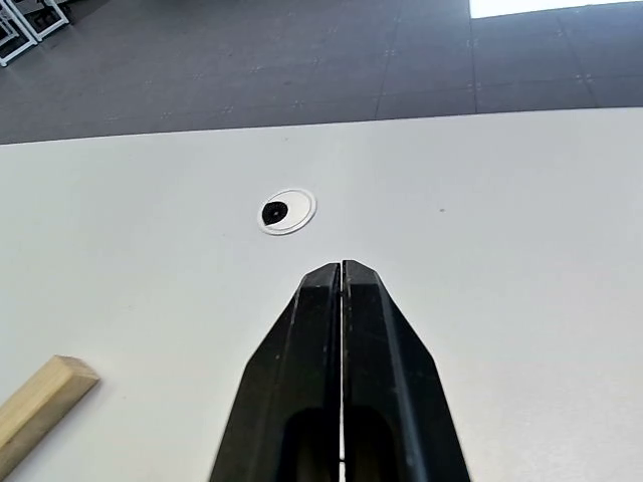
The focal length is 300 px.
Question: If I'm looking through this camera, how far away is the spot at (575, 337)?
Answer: 18.5 cm

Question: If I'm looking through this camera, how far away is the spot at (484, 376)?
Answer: 18.5 cm

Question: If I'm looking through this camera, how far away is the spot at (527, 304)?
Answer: 20.2 cm

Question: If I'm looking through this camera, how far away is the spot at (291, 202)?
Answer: 30.1 cm

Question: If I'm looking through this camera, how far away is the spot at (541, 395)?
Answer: 17.3 cm

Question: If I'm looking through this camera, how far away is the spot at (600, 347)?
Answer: 17.9 cm

